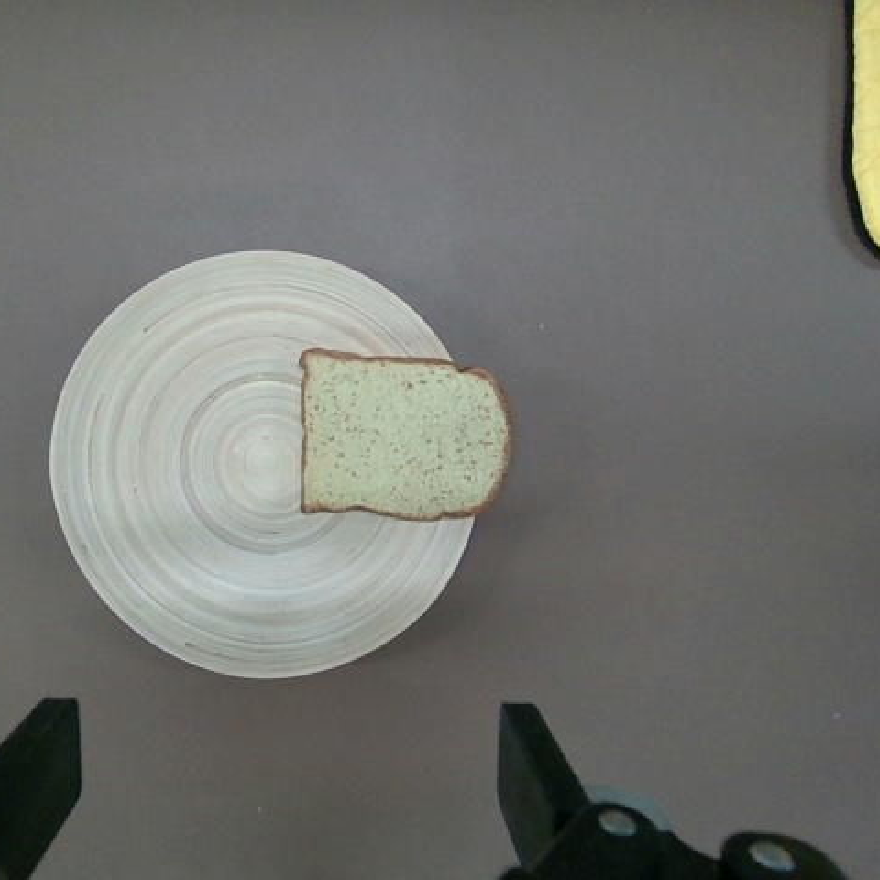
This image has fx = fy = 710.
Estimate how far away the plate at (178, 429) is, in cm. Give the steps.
True size ~ 29.7 cm
Opposite edges: (226, 255), (286, 675)
Size in the image = sqrt((286 - 226)**2 + (675 - 255)**2) = 424 px
Distance from the camera = focal length * true size / size in the image = 710 * 29.7 / 424 = 49.7 cm
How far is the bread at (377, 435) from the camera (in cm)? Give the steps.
True size ~ 13.8 cm
Opposite edges: (305, 430), (508, 444)
Size in the image = sqrt((508 - 305)**2 + (444 - 430)**2) = 203 px
Distance from the camera = focal length * true size / size in the image = 710 * 13.8 / 203 = 48.3 cm
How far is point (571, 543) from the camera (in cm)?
53.4
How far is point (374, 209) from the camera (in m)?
0.508
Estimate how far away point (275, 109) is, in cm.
49.9
